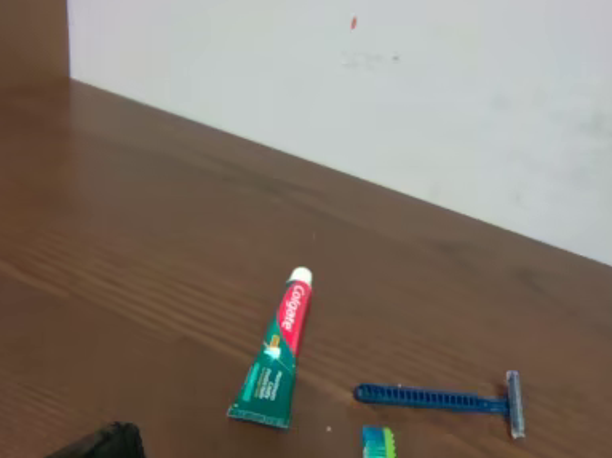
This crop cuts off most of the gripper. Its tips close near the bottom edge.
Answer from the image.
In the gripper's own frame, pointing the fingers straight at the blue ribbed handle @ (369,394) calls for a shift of 6 mm left and 149 mm down.
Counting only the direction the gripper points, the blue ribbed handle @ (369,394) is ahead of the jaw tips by 190 mm.
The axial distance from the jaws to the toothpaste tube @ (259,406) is 159 mm.
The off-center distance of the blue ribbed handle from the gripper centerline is 6 mm left.
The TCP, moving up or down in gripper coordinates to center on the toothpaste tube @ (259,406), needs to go 131 mm down.
